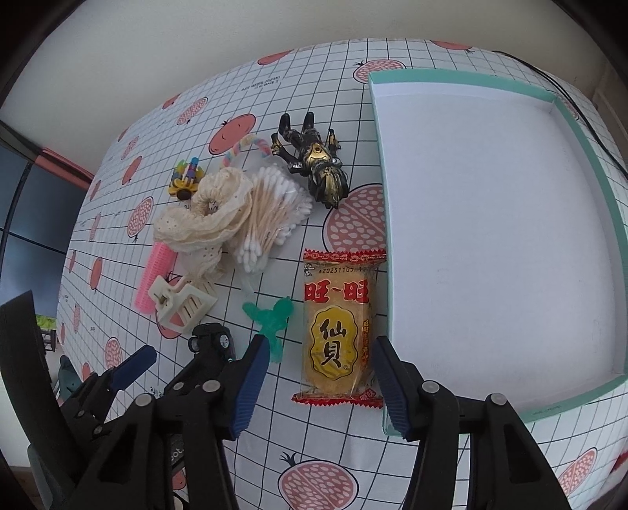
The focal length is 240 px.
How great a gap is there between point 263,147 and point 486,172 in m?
0.197

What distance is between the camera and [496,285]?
131mm

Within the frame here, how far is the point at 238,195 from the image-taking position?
0.172 meters

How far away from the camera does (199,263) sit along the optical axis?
0.573 ft

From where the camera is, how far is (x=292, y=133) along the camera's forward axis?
17.7 centimetres

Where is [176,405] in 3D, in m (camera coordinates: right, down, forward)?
(-0.046, 0.044, 0.061)

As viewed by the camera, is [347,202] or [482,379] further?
[347,202]

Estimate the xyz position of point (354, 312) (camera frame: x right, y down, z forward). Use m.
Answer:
(0.022, 0.024, 0.136)

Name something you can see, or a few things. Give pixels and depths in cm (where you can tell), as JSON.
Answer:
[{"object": "cable", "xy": [550, 79]}, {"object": "teal tray", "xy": [504, 235], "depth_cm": 13.4}]

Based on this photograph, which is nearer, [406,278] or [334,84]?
[406,278]

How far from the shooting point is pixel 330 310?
14.0 cm

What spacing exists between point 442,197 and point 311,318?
0.127 metres

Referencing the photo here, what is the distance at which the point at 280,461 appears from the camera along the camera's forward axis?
0.141m

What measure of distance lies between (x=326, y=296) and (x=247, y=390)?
0.250 ft

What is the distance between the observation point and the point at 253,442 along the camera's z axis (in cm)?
14.9

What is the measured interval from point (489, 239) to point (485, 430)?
13.7cm

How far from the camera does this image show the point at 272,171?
0.584 feet

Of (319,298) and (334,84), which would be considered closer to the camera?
(319,298)
